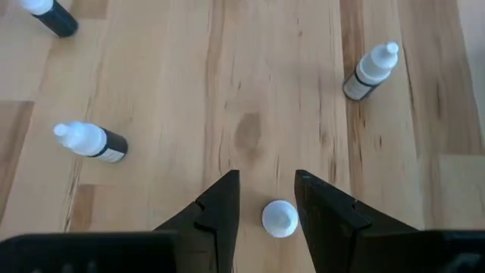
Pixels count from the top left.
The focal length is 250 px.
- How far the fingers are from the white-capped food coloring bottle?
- 3.1 cm
